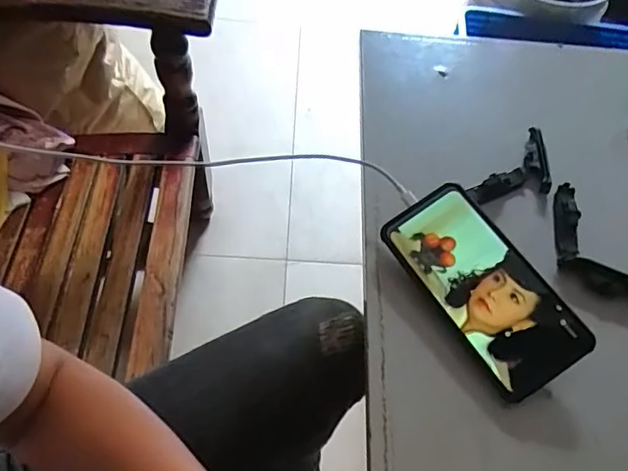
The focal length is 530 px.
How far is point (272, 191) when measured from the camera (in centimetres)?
123.1

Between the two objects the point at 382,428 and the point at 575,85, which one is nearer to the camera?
the point at 382,428

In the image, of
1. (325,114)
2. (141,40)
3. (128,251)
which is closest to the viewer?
(128,251)

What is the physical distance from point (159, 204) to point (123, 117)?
383 millimetres

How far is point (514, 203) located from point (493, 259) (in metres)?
0.108

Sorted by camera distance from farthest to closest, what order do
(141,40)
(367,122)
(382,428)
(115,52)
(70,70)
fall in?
(141,40) → (115,52) → (70,70) → (367,122) → (382,428)

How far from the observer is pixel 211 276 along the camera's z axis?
1.141m

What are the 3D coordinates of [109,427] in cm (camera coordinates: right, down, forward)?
(-12.5, 11.8, 32.6)

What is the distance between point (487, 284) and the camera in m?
0.421

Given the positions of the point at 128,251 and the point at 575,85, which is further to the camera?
the point at 128,251

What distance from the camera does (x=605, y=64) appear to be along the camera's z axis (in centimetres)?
62.2

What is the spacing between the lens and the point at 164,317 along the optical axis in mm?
712

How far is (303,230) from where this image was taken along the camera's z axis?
1.183 metres

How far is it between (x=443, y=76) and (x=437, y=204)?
21.8 cm

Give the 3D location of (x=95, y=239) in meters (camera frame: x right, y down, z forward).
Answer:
(-0.311, 0.006, 0.762)

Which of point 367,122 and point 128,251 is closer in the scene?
point 367,122

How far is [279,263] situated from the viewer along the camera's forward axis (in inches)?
44.37

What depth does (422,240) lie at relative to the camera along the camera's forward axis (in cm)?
44.7

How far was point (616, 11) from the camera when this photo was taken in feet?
5.286

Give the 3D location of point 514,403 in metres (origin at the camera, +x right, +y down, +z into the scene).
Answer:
(0.149, 0.125, 0.396)

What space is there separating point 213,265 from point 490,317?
0.802 metres

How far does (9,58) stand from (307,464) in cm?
84.7

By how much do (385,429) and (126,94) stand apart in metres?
0.936
